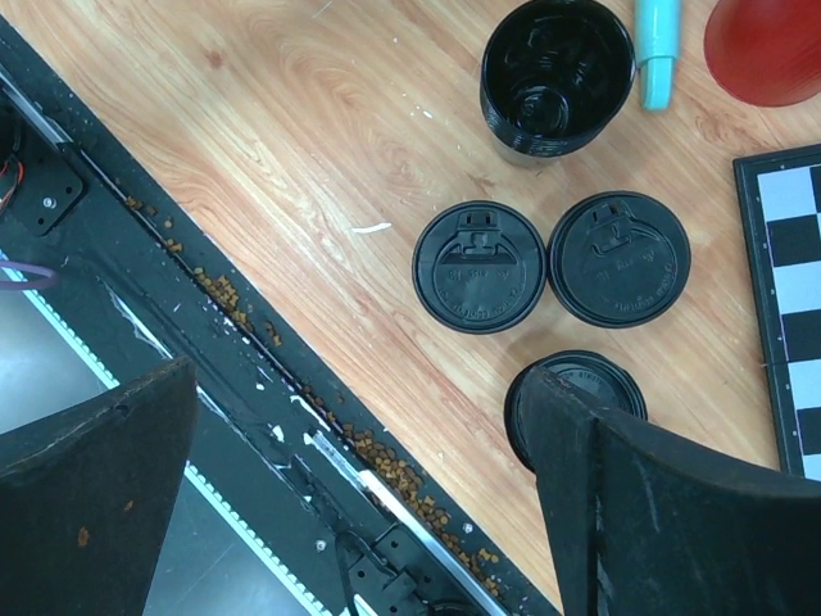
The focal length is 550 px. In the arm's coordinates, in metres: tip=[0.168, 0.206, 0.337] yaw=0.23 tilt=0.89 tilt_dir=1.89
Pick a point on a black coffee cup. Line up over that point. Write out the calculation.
Black coffee cup: at (556, 77)
Going straight down, the gripper lands at: (419, 329)
Gap right in the image: about 0.106 m
Gap up in the image: about 0.188 m
Image right, in the arm's axes = (cos(yaw), sin(yaw)) = (cos(0.23), sin(0.23)) = (0.974, 0.228)
Image up, in the arm's axes = (-sin(yaw), cos(yaw)) = (-0.228, 0.974)
Move = gap right * image right + gap up * image up = 0.106 * (0.974, 0.228) + 0.188 * (-0.228, 0.974) = (0.060, 0.207) m
Goal = tip + move = (0.168, 0.206) + (0.060, 0.207) = (0.228, 0.413) m
Length of the move = sqrt(0.060^2 + 0.207^2) = 0.216 m
Lined up before moving (within 0.02 m)? 0.216 >= 0.02, so no
